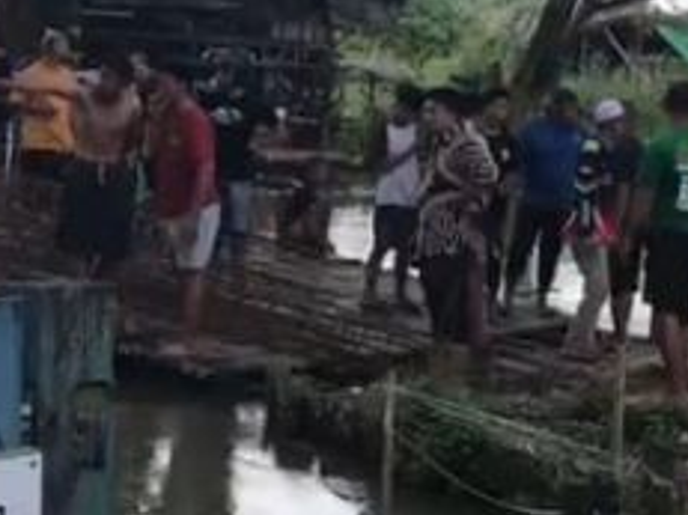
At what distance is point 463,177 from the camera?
1065cm

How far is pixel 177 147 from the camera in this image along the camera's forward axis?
1181cm

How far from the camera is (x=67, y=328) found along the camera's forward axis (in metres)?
3.47

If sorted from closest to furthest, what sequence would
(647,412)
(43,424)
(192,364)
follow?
(43,424)
(647,412)
(192,364)

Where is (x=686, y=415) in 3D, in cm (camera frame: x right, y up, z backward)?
(153, -70, -961)

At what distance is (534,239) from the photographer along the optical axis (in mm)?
13925

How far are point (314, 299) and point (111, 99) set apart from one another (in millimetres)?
1715

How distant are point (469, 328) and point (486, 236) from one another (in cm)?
52

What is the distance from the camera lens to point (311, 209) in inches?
655

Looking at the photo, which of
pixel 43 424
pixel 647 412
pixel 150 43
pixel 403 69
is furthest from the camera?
pixel 403 69

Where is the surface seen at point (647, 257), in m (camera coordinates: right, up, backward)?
(1.47, 0.00, -10.40)

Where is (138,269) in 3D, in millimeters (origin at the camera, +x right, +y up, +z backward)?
(-1181, -67, -12530)

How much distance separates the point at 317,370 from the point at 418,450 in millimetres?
2185

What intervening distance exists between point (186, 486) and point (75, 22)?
425 inches

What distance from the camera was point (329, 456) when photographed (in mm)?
9871

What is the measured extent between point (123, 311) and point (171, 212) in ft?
2.69

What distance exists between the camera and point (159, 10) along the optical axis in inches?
949

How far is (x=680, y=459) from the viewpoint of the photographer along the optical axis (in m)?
8.78

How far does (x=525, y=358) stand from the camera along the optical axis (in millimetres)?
11454

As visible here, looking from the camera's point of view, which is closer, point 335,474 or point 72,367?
point 72,367

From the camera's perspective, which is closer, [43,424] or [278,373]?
[43,424]

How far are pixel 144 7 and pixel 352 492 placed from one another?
50.4 ft

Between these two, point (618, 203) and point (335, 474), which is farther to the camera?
point (618, 203)
